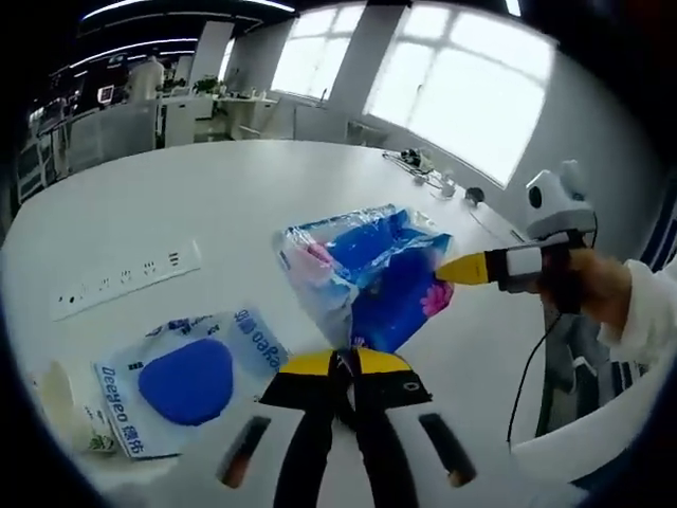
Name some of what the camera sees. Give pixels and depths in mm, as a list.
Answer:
- plastic bag [364, 270]: 156 mm

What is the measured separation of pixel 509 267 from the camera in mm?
139

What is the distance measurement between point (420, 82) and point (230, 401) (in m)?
2.61

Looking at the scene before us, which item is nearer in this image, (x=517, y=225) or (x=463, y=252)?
(x=463, y=252)

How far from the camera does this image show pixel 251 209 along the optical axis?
1.301ft

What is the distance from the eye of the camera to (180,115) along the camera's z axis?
5.584 ft

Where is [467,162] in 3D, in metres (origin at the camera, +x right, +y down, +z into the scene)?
(1.105, -0.814, 1.715)

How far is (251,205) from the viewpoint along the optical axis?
402mm

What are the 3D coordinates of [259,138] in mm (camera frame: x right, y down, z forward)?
(-695, -909, 1534)

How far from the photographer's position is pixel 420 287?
17.1 cm

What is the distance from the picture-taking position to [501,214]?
161.5cm

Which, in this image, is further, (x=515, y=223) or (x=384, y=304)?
(x=515, y=223)

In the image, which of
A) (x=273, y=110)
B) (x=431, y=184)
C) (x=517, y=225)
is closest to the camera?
(x=431, y=184)

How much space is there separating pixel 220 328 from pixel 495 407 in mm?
379

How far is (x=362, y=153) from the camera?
104.1 centimetres

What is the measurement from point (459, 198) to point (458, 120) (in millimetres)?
1220

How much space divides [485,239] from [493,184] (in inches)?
51.57

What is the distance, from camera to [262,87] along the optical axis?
331.1cm
